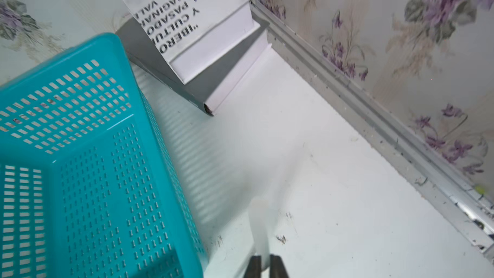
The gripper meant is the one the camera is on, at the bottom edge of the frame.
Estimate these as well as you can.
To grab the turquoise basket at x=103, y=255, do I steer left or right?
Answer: left
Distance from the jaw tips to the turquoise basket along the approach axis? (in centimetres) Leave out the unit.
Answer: 10.6
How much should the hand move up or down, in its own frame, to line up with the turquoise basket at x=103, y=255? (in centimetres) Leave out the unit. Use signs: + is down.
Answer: 13.2
